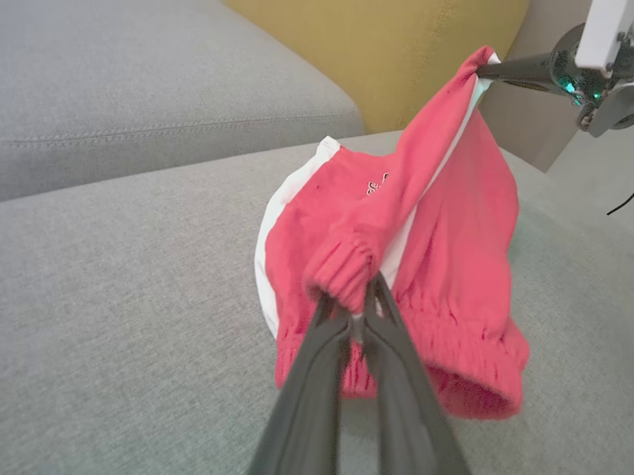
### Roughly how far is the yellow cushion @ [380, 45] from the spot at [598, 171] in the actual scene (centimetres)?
70 cm.

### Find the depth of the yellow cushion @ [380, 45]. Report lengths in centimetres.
61 cm.

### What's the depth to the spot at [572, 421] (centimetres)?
17 cm.

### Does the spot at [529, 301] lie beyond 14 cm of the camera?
Yes.

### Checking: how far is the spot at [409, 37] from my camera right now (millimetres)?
562 mm.

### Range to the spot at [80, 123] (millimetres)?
369 mm.

